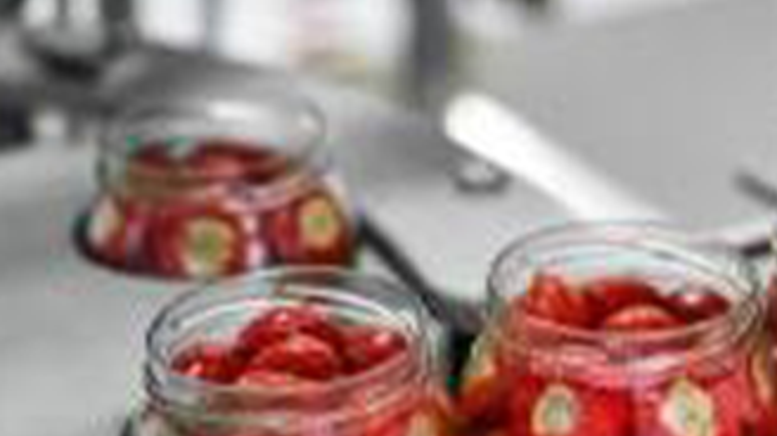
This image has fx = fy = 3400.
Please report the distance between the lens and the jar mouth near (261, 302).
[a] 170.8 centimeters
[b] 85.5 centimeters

[b] 85.5 centimeters

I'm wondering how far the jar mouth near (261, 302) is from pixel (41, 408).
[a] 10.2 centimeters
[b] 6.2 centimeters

[b] 6.2 centimeters

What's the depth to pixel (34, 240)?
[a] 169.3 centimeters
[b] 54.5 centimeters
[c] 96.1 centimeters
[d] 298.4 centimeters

[c] 96.1 centimeters

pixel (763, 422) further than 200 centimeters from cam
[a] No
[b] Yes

[a] No

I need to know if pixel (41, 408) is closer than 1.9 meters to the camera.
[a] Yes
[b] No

[a] Yes

